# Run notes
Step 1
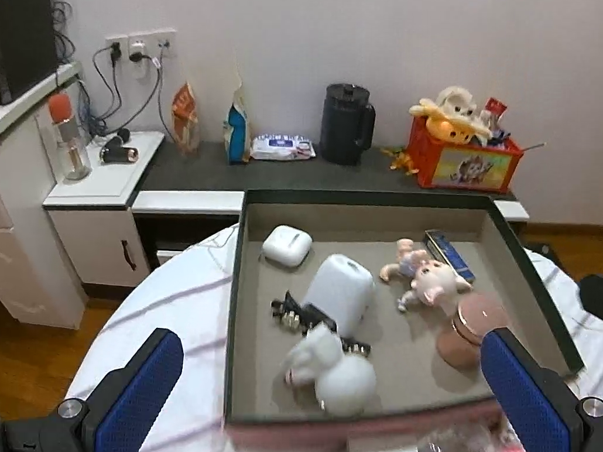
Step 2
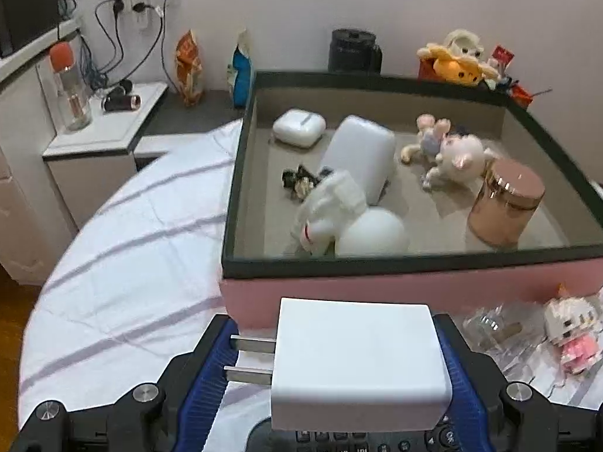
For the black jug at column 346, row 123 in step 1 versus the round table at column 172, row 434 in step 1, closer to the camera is the round table.
